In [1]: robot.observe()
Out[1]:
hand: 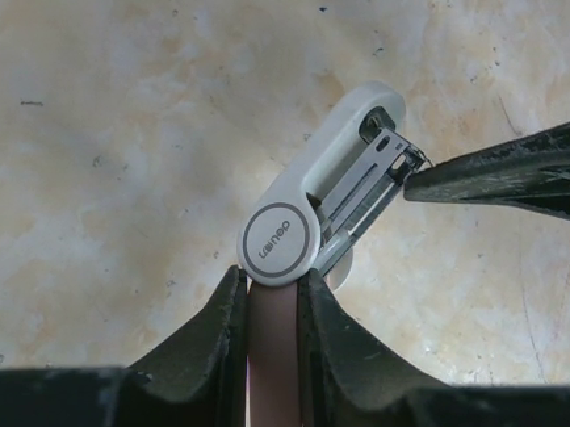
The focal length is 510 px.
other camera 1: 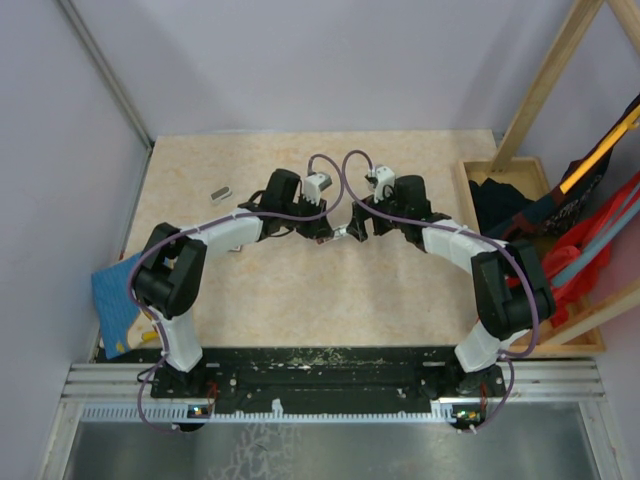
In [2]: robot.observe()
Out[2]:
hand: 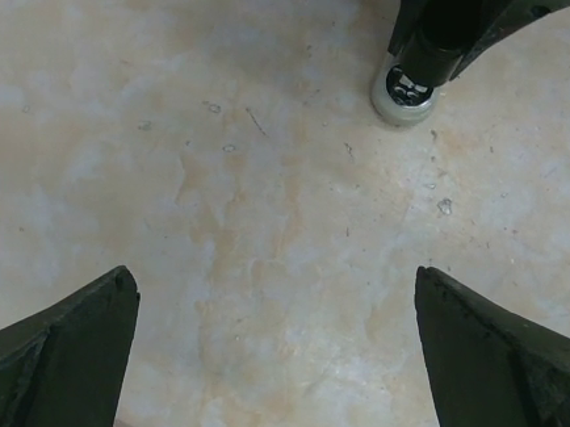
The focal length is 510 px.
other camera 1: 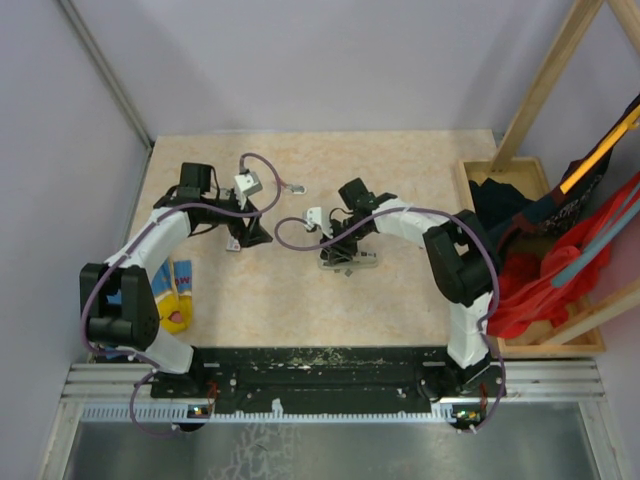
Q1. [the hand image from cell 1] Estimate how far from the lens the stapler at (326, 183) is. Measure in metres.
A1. About 0.144 meters from the camera.

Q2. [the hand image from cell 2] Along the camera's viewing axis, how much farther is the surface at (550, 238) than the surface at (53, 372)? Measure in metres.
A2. About 0.217 meters.

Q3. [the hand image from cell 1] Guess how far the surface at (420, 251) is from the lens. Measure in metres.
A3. That's 0.258 meters.

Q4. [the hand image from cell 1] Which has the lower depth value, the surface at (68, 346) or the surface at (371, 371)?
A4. Going with the surface at (371, 371).

